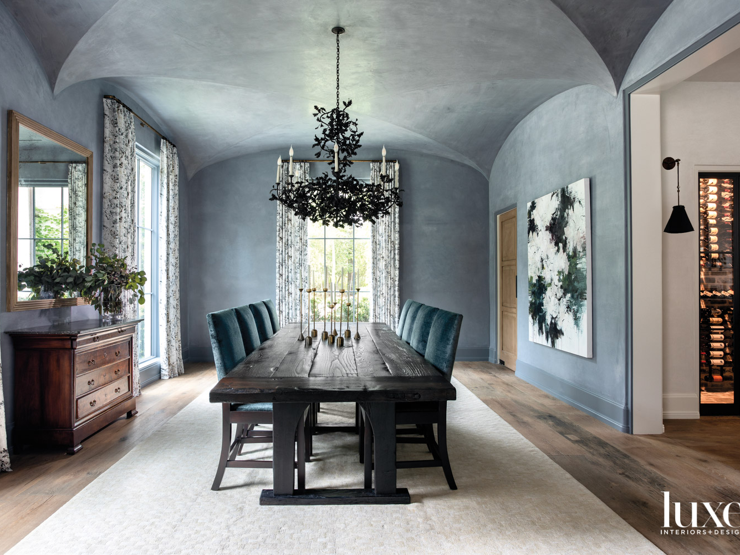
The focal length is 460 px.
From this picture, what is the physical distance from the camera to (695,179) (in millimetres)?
3898

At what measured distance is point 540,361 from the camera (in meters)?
5.03

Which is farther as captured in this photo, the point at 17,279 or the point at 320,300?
the point at 320,300

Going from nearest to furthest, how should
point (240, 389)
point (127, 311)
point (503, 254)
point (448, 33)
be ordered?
point (240, 389) → point (448, 33) → point (127, 311) → point (503, 254)

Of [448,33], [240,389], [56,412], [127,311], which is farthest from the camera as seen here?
[127,311]

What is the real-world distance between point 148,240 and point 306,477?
392cm

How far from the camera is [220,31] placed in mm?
3366

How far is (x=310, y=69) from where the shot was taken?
13.3 ft

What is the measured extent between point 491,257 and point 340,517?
5.06 meters

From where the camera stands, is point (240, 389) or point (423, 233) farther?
point (423, 233)

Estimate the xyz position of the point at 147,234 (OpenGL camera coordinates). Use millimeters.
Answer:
(-2669, 510, -5393)

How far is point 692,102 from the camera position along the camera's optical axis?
390 cm

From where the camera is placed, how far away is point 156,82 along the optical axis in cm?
431

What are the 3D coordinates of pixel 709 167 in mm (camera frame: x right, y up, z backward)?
(2812, 916, -3933)

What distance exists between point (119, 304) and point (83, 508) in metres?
1.78

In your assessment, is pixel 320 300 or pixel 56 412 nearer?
pixel 56 412

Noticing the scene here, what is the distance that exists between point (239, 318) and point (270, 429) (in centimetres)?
103

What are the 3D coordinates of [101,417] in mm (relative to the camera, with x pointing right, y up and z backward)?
(-1990, -1033, -3319)

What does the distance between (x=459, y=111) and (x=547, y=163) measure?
1.14 m

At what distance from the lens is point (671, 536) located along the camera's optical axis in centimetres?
207

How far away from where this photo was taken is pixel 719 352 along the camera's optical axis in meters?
4.03

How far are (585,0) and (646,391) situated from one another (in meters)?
2.78

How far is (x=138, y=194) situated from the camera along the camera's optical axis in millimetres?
5182
